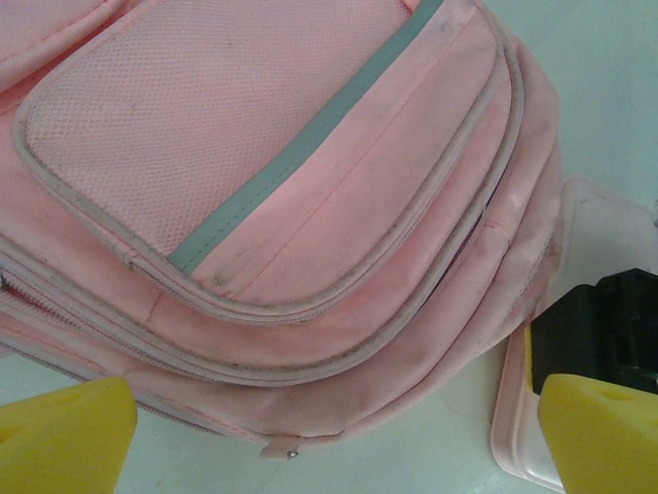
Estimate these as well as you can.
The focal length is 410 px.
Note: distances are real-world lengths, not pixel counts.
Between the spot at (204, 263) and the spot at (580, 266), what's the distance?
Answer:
27.5 cm
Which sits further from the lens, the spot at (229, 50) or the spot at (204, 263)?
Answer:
The spot at (229, 50)
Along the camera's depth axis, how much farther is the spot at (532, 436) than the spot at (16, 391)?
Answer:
3.9 cm
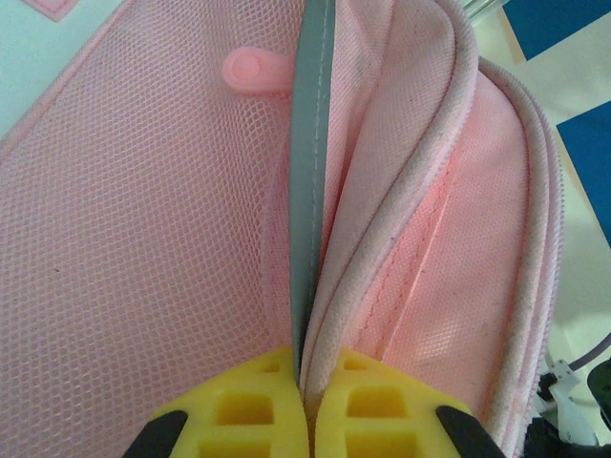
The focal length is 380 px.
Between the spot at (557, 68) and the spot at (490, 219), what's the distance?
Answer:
59.8 cm
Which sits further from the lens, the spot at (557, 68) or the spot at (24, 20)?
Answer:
The spot at (557, 68)
